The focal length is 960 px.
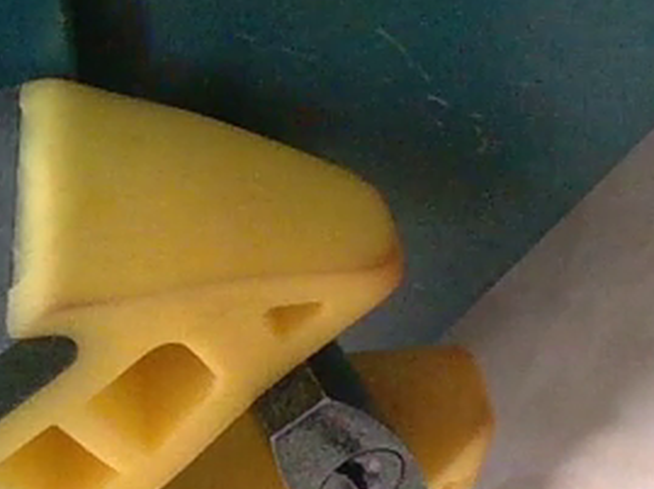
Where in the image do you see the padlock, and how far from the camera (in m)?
(351, 470), 0.104 m

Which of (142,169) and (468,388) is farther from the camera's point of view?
(468,388)

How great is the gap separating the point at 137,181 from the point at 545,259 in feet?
0.324

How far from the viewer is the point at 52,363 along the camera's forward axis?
7.9cm

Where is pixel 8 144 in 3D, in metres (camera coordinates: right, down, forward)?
(-0.028, -0.008, 0.089)

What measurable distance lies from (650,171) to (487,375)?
0.162 feet

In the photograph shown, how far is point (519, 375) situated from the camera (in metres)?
0.164

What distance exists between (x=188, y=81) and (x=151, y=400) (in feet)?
0.110

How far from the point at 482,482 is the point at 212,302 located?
3.73 inches

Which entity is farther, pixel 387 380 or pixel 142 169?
pixel 387 380

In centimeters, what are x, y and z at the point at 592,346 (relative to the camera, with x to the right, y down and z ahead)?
(4.2, 1.6, 14.7)

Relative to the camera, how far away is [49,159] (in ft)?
0.282

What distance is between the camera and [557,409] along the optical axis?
0.492ft

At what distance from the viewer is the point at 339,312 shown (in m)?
0.096

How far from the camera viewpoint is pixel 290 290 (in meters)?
0.090

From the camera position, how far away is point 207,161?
0.303 feet

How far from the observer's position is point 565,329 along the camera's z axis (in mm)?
156
